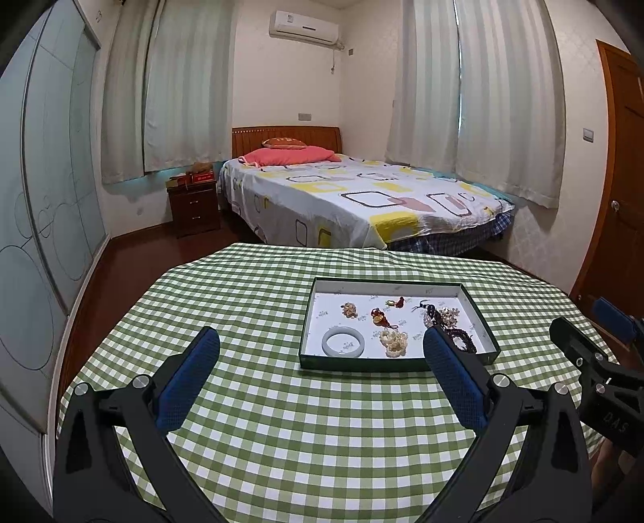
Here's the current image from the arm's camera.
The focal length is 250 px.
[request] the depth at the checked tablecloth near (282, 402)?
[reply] 29.2 cm or so.
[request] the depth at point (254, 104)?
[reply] 221.4 cm or so.
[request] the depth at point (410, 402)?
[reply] 28.6 cm or so.
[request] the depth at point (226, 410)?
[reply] 26.9 cm or so.
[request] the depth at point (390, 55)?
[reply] 184.8 cm or so.
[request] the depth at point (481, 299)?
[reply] 49.4 cm or so.
